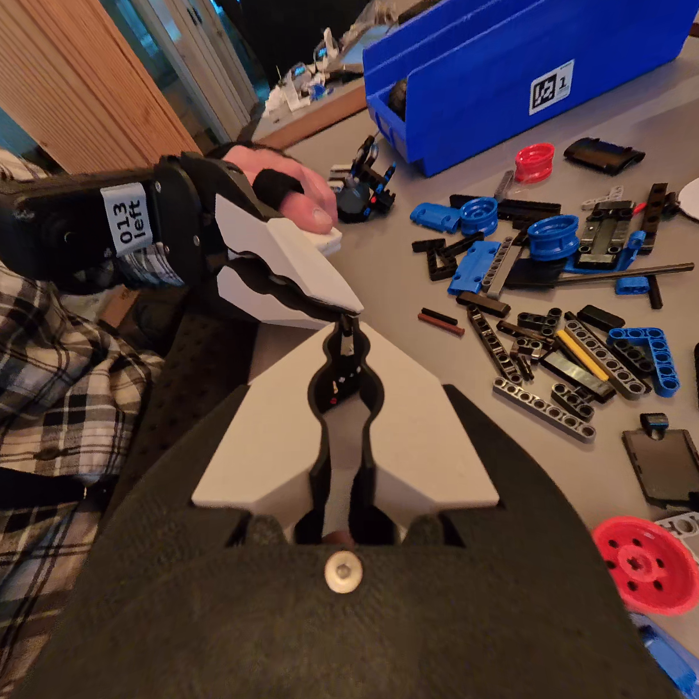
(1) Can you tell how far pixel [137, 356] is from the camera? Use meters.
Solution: 0.331
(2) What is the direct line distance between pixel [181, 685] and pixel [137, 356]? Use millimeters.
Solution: 358
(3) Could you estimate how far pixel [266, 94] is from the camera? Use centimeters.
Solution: 502.7
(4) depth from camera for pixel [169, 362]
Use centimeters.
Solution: 31.1
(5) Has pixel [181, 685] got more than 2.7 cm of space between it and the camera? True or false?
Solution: true
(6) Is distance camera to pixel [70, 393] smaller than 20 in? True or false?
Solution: true
